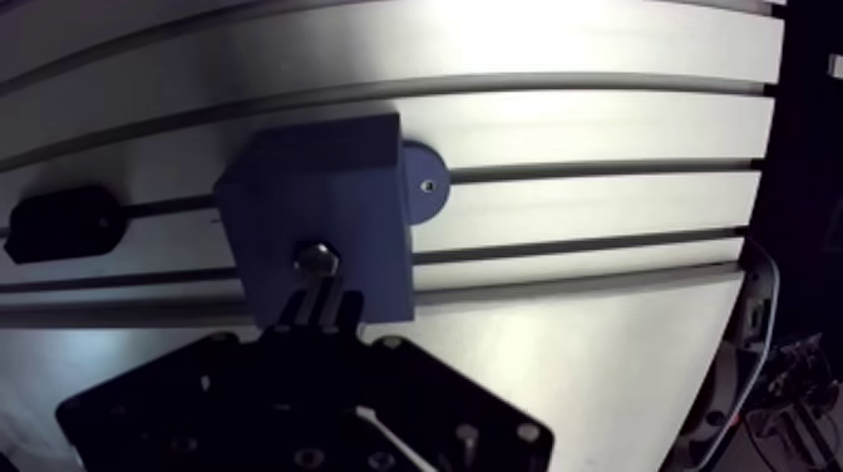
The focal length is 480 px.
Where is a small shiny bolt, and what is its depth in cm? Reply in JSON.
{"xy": [318, 261], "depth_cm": 18.7}
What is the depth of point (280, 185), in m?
0.176
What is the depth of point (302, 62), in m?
0.217
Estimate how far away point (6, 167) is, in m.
0.239
